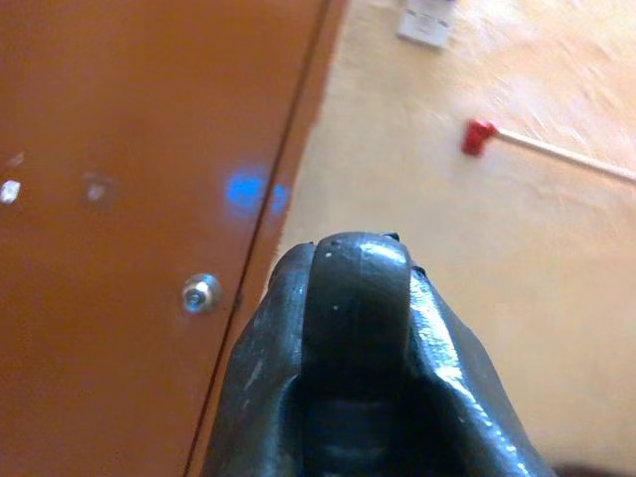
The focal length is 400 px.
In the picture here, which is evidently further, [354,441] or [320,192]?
[320,192]

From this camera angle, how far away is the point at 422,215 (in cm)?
63.5

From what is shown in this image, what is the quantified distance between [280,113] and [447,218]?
30.5 centimetres

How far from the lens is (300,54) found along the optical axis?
0.579 meters

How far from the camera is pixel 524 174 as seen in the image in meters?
0.642

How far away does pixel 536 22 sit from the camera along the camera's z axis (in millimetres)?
639

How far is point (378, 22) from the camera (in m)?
0.624

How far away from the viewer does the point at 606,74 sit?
0.647m

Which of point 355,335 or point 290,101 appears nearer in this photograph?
point 355,335

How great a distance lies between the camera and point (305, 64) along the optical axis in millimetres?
578

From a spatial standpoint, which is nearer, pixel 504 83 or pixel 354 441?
pixel 354 441

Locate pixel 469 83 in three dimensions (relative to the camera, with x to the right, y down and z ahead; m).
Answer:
(0.241, -0.235, 0.633)

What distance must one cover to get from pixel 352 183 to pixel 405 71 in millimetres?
194

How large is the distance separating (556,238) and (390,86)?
0.364 m

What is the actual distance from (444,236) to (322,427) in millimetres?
611

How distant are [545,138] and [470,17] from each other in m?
0.226

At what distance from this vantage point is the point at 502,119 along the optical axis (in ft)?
2.091

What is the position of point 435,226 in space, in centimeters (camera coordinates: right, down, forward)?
(18.8, -1.0, 63.6)

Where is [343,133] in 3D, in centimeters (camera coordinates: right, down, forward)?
(4.1, -15.5, 63.0)

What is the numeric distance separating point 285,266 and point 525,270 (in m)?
0.664

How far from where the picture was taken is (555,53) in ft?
2.105
